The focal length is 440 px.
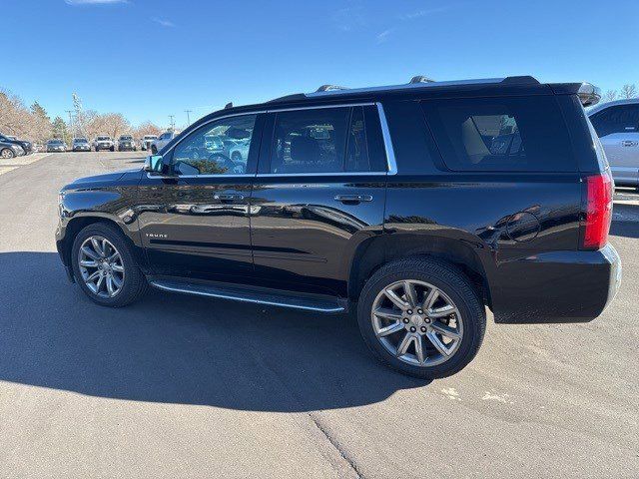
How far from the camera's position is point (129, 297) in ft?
14.2

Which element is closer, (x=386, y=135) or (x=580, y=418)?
(x=580, y=418)

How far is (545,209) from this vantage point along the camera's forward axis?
8.85ft

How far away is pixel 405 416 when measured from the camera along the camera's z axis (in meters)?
2.72

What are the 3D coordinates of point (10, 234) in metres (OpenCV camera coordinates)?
(-5.34, -0.09, 7.53)

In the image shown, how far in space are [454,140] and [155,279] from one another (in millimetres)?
3003

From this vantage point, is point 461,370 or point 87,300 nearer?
point 461,370

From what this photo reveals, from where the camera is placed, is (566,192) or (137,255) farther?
(137,255)

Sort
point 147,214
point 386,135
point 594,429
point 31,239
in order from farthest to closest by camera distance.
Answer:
point 31,239
point 147,214
point 386,135
point 594,429

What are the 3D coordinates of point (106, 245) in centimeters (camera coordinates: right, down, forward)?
(-215, 7, 440)

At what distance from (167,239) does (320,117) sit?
182 cm

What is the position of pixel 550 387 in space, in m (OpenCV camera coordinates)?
(1.59, 1.02, 2.99)

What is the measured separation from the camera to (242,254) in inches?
147

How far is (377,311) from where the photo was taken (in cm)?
321

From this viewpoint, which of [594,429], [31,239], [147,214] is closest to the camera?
[594,429]

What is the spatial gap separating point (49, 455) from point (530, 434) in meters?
2.72

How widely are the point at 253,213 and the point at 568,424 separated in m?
2.62

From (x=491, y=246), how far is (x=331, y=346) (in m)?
1.52

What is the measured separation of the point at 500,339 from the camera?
3688mm

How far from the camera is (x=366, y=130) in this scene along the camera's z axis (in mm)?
3264

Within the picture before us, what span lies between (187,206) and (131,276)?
102 cm

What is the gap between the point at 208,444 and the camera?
2480mm

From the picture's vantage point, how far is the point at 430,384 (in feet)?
10.1
